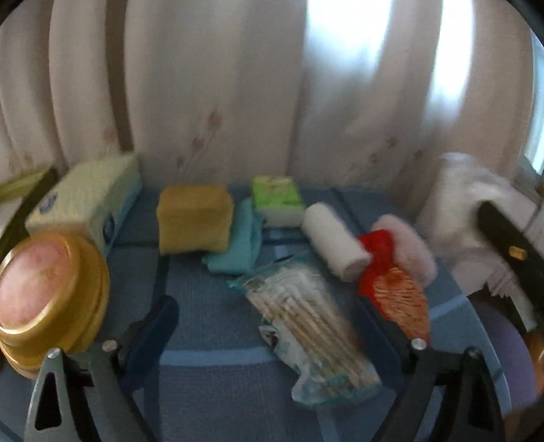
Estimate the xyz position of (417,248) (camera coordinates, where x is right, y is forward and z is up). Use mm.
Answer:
(135, 176, -23)

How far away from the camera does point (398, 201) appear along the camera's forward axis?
353mm

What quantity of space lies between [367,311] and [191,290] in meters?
0.124

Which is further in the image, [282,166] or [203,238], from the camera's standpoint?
[282,166]

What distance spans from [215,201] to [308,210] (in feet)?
0.311

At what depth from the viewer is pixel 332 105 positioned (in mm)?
236

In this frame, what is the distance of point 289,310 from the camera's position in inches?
5.09

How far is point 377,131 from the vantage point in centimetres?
25.9

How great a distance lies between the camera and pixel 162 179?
0.258 meters

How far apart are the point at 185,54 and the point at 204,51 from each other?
19 millimetres

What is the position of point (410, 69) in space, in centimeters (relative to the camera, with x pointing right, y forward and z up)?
(17.1, 19.2, 19.0)

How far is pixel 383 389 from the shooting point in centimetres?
10.9

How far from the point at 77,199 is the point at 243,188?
7.58 inches

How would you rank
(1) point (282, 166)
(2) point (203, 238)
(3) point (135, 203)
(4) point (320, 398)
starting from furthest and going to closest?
(1) point (282, 166) → (3) point (135, 203) → (2) point (203, 238) → (4) point (320, 398)

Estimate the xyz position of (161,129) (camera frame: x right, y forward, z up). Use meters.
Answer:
(-0.122, 0.217, 0.105)

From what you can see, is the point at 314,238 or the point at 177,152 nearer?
the point at 314,238

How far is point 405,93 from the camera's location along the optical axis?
0.711 ft

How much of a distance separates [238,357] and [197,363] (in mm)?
27

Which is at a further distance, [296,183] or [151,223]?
[296,183]

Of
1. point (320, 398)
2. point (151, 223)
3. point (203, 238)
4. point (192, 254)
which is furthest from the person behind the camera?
point (151, 223)

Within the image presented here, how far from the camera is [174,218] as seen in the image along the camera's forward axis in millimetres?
151

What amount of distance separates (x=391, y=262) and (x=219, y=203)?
0.481 ft

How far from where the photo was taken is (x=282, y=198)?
0.227 m
